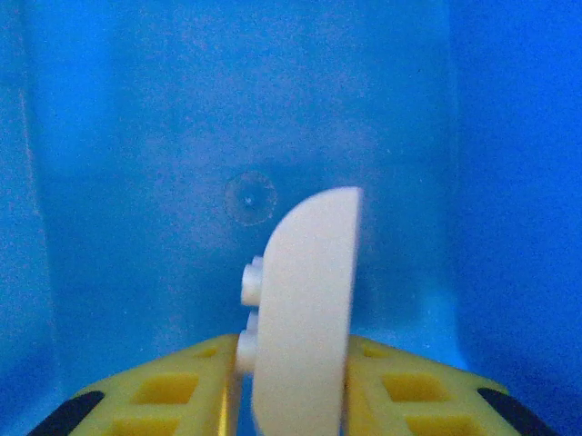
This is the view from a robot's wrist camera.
For this image, determine the depth of the point at (x=80, y=264).
Answer:
4.1 in
Report the depth value at the point at (x=357, y=94).
Answer:
4.0 in
Give the depth of the point at (x=27, y=212) relative to the camera.
Answer:
3.8 in
Find the distance between the point at (x=300, y=107) and the camera.
Answer:
4.0 in
what depth is the point at (x=426, y=63) at
Answer:
4.0 in
Report the depth value at the point at (x=424, y=288).
Answer:
4.3 in
Can you tell how far the point at (x=363, y=289) is from the camera?
Answer:
4.3 in
Please give distance of the point at (x=80, y=264) from the point at (x=426, y=63).
Answer:
4.6 in
